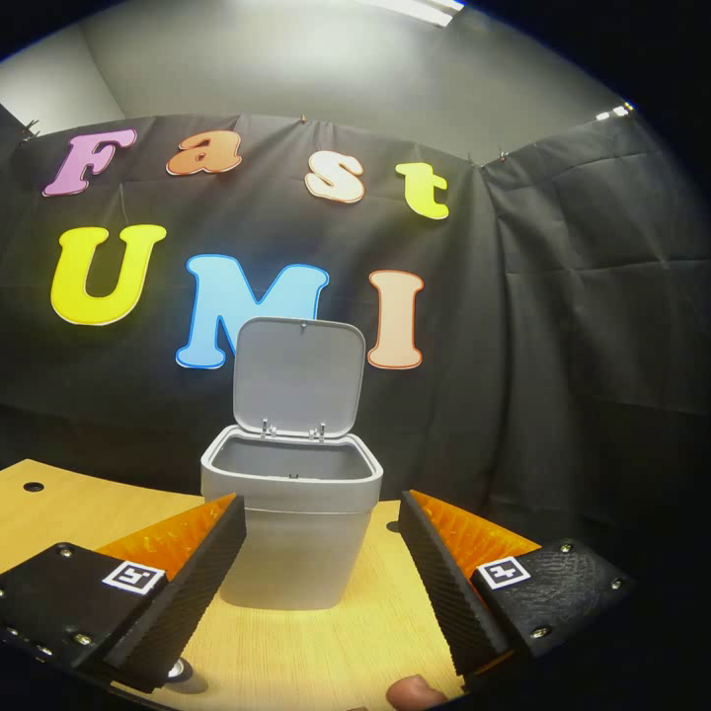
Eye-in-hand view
> From this view, does the lid appear wider than 0.28 m? Answer in JSON.
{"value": false}
> Camera directions only: what left/right, up/down and forward/back move takes the grey bin located at [284, 457] to the lid located at [297, 354]? Measure in m. Use signs: + is left and down and forward. Answer in JSON.
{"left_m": -0.024, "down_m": -0.188, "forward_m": -0.016}
